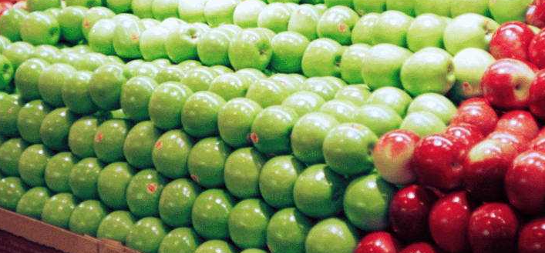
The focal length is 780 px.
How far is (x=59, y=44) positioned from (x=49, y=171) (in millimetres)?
644

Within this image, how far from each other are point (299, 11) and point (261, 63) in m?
0.20

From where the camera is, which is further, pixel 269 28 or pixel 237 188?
pixel 269 28

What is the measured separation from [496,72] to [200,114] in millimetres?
721

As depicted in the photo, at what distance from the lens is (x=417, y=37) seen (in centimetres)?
203

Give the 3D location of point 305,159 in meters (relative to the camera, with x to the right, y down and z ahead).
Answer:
(0.08, 0.08, 1.85)

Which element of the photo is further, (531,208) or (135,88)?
(135,88)

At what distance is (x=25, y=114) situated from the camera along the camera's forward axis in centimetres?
231

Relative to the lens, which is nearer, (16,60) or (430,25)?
(430,25)

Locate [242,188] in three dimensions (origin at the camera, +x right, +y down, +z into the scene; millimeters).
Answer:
(-74, 149, 1917)

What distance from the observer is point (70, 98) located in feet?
7.25

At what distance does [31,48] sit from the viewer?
98.1 inches

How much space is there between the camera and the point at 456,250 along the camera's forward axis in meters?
1.58

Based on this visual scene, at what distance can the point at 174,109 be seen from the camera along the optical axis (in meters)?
2.03

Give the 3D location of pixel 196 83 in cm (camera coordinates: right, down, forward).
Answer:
(-21, -12, 211)

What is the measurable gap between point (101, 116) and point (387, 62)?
857 millimetres

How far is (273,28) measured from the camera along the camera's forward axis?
7.60ft

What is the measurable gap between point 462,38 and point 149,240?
939 mm

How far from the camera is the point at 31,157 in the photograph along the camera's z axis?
7.45ft

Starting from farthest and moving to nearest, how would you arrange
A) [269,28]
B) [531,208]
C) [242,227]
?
[269,28]
[242,227]
[531,208]

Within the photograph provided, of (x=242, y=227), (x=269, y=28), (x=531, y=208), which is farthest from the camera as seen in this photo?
(x=269, y=28)

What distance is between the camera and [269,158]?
195 centimetres

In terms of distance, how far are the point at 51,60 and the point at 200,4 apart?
0.50 meters
